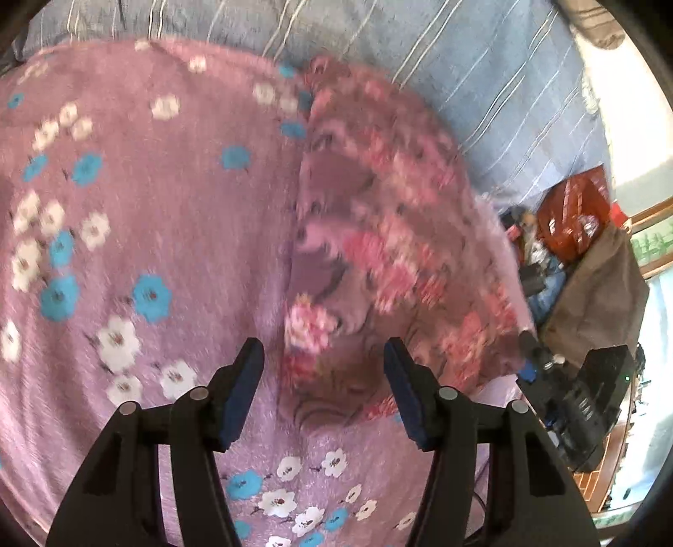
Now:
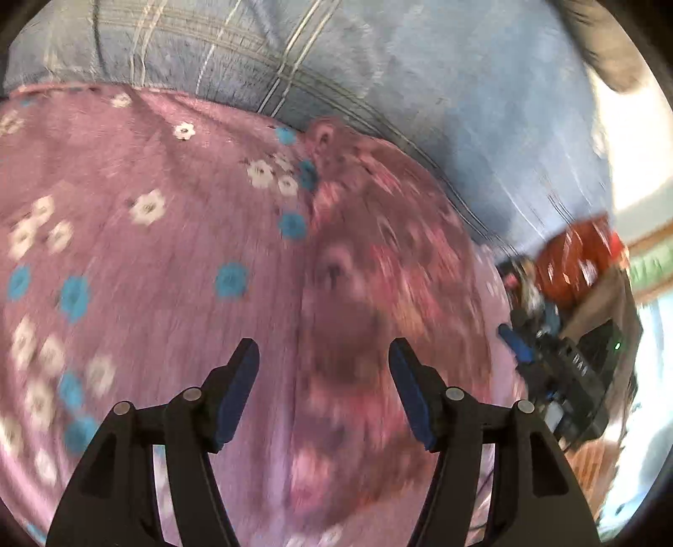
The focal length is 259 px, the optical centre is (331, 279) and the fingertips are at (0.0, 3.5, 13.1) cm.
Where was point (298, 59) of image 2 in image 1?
[296, 11]
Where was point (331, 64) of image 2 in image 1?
[324, 13]
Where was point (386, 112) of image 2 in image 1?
[374, 54]
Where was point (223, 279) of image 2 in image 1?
[229, 156]
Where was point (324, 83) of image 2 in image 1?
[318, 31]
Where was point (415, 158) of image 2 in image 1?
[406, 92]
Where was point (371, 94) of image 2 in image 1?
[359, 39]
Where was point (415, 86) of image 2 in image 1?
[399, 32]
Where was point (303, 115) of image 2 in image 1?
[302, 58]
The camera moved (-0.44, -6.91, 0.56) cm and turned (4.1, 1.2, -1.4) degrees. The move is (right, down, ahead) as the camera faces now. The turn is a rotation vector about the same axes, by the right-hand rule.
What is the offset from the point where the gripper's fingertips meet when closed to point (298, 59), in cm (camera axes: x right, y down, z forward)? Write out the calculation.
In image 1: (296, 11)
Lens distortion: too large to triangulate
Depth by eye ≈ 17.5 cm
Right of the camera ≈ -3.1 cm
Down from the camera ≈ -20.5 cm
Offset = (right, down, depth) - fingertips = (-3.1, -20.5, 17.5) - (0.0, 3.5, 13.1) = (-3.1, -24.0, 4.4) cm
Between the fingers? no
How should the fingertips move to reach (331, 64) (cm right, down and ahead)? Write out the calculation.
In image 1: (324, 13)
Lens distortion: too large to triangulate
Depth by eye ≈ 18.2 cm
Right of the camera ≈ 0.0 cm
Down from the camera ≈ -20.4 cm
Offset = (right, down, depth) - fingertips = (0.0, -20.4, 18.2) - (0.0, 3.5, 13.1) = (0.0, -23.9, 5.1) cm
Between the fingers? no
